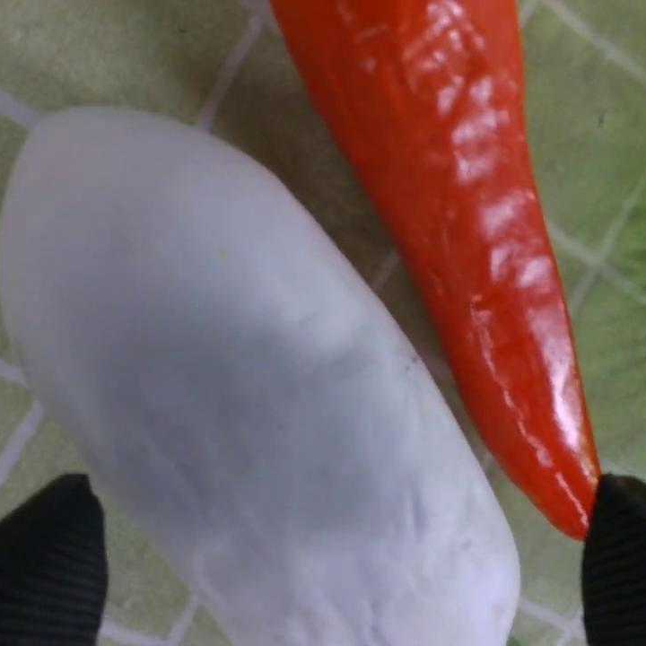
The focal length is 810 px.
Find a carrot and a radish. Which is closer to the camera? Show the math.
Carrot: pixel (463, 206), depth: about 14.6 cm
Radish: pixel (219, 358), depth: about 11.4 cm
Comparison: 11.4 < 14.6
Answer: radish
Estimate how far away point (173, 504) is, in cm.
12.1
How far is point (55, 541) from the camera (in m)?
0.10
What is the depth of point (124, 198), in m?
0.11
